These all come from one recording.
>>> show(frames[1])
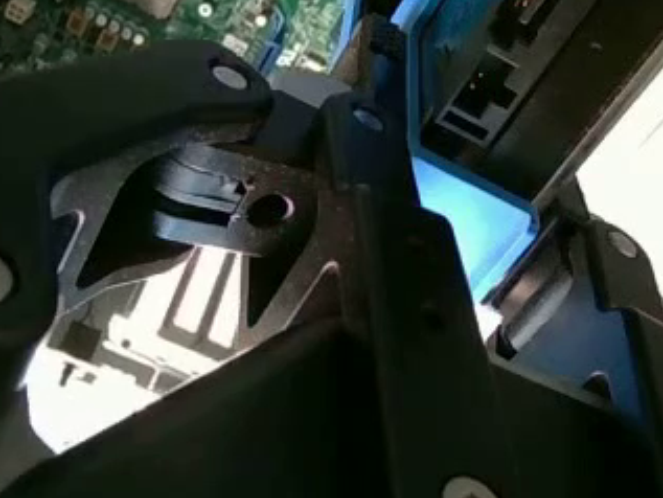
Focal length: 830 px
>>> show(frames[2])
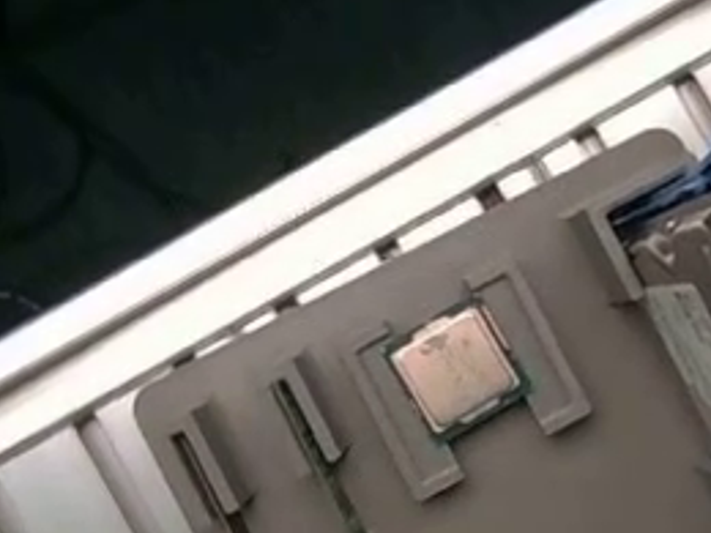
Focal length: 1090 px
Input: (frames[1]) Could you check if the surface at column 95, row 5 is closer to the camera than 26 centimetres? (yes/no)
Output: no
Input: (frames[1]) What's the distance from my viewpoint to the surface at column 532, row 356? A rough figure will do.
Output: Somewhere near 13 centimetres.
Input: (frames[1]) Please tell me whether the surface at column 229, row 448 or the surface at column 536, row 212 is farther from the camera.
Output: The farther one is the surface at column 536, row 212.
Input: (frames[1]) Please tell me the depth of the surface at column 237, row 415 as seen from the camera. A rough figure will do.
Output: 7 centimetres from the camera.
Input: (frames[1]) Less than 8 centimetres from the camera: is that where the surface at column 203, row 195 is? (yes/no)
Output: no
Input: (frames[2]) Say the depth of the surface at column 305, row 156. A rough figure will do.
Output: Close to 122 centimetres.
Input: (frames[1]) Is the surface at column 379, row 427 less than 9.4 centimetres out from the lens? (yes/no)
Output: yes
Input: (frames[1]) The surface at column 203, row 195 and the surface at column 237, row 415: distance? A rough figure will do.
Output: Best guess: 4 centimetres.
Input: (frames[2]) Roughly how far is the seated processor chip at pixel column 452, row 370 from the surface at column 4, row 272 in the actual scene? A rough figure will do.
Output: I get 98 centimetres.
